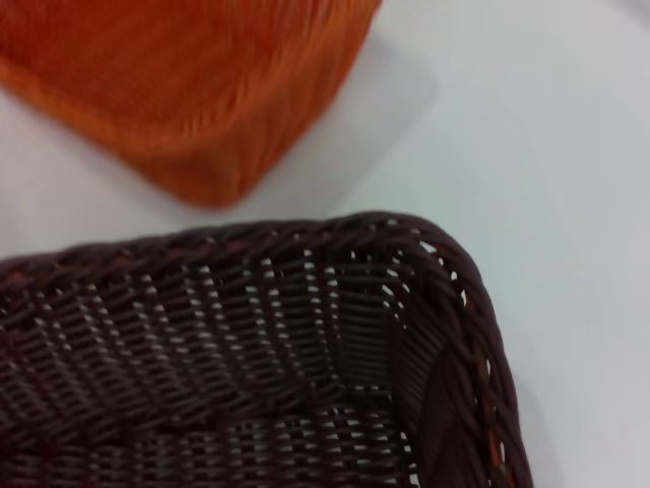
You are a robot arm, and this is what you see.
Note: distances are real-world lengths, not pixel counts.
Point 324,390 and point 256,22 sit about 267 millimetres from each other.
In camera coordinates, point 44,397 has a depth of 283 millimetres.
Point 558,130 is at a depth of 407 millimetres.
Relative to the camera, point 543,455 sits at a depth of 294 millimetres.
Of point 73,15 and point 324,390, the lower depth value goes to point 324,390.
